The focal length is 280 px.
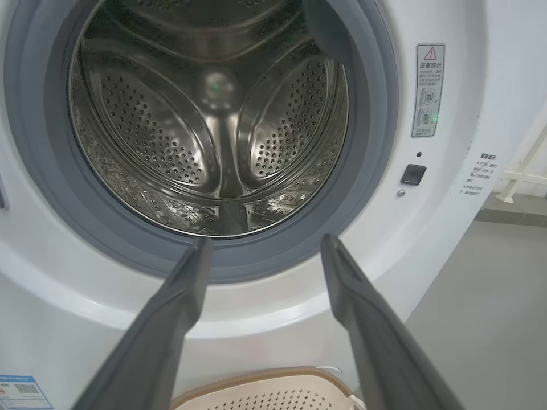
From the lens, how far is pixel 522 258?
4.163ft

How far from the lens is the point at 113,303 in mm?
323

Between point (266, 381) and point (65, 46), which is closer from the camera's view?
point (65, 46)

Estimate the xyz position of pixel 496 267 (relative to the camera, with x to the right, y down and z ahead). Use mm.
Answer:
(937, 265, 1158)

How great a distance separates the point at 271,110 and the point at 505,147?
0.397m

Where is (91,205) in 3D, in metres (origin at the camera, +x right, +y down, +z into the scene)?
(-0.181, 0.001, 0.271)

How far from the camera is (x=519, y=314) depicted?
0.946 meters

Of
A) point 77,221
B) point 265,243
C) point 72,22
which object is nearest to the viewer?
point 72,22

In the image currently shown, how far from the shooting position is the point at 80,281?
11.91 inches

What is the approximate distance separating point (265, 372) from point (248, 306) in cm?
12.6

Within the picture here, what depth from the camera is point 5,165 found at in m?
0.221

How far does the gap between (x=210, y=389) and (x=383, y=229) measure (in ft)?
1.036

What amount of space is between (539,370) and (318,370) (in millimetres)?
780

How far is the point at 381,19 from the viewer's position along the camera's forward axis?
215mm

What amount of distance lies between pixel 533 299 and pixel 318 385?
1.125 meters

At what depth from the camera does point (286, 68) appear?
0.528 meters

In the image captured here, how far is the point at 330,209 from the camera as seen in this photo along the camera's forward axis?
12.74 inches

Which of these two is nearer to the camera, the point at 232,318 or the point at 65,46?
the point at 65,46

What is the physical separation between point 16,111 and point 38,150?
0.031 meters

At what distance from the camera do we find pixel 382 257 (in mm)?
340

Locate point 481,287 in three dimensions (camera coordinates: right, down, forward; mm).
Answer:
(776, 310, 1025)

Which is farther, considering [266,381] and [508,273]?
[508,273]

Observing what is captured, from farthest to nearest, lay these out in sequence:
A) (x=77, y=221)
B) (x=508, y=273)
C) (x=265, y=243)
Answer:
(x=508, y=273) > (x=265, y=243) > (x=77, y=221)
